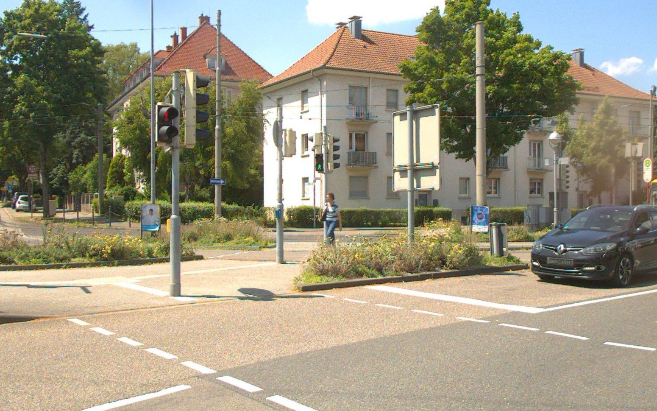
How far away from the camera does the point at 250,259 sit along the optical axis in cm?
1676

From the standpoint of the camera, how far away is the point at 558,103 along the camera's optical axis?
35670 mm

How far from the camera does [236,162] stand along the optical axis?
1562 inches

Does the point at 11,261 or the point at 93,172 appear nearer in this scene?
the point at 11,261

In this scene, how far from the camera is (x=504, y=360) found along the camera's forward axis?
6.49m

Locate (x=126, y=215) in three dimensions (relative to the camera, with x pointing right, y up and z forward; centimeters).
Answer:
(-1215, -56, 4113)

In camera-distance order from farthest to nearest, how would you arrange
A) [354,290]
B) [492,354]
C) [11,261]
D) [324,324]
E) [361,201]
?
[361,201]
[11,261]
[354,290]
[324,324]
[492,354]

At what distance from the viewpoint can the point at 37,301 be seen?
966 centimetres

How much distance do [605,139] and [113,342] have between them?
3849 cm

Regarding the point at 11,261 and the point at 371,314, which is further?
the point at 11,261

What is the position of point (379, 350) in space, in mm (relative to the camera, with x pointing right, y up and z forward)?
(508, -1379, 6873)

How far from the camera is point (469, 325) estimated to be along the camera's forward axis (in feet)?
27.7

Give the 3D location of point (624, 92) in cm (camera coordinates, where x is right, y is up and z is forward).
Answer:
(2583, 944, 5983)

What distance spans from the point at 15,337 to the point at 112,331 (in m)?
1.00

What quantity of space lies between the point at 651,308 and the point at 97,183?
55554mm

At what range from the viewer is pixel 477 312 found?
30.7ft

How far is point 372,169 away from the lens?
46.9 m

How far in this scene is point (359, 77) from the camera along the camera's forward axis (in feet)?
152

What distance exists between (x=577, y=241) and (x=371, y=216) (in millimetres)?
29266

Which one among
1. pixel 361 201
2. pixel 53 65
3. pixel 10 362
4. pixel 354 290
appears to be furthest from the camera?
pixel 361 201

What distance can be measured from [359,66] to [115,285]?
36715 millimetres

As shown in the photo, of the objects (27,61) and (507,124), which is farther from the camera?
(27,61)

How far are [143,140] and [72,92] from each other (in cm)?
552
